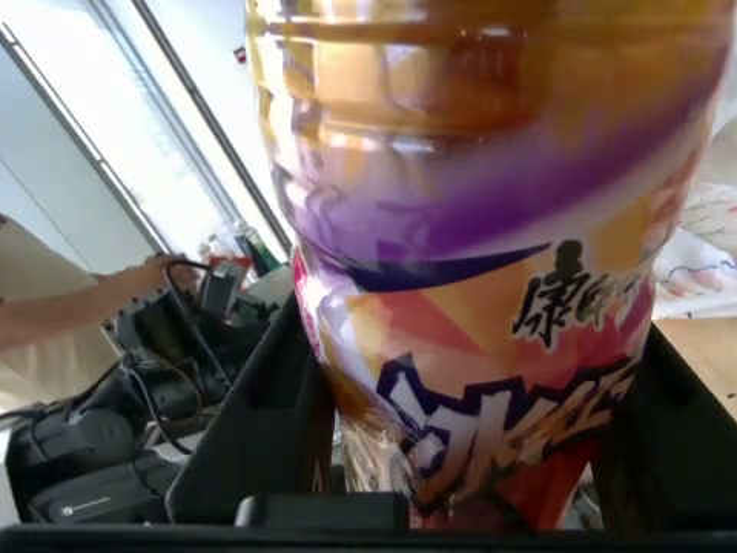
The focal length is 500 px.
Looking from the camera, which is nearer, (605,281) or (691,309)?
(605,281)

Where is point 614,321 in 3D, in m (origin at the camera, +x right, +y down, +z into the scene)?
(0.035, 0.007, 0.069)

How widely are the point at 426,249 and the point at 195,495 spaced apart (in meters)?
0.044

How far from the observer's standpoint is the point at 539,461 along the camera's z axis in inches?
3.12

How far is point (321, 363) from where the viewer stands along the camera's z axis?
0.283 feet

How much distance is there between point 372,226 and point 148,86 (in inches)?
126.79

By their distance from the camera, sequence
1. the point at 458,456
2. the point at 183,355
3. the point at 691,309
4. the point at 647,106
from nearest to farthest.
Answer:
the point at 647,106, the point at 458,456, the point at 691,309, the point at 183,355

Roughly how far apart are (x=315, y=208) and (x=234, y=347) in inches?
17.69

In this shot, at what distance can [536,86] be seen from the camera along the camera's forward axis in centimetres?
5.0

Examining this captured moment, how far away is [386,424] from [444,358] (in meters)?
0.018

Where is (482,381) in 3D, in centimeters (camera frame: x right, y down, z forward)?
(1.6, 1.5, 6.9)

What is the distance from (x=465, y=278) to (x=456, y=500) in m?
0.042

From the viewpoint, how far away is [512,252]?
60 mm

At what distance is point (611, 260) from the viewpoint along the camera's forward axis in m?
0.063

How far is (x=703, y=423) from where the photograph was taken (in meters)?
0.071

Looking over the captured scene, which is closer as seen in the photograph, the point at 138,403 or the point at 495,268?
the point at 495,268

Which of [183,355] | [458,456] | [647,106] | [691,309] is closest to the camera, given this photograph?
[647,106]

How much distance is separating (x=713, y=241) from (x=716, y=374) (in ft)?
0.462

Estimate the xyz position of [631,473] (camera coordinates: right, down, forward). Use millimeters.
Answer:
(40, 30, 73)

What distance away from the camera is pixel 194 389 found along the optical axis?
18.88 inches

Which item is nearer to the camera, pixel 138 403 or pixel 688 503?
pixel 688 503

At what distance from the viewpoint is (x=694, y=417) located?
7.2cm

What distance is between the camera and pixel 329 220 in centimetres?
6.5
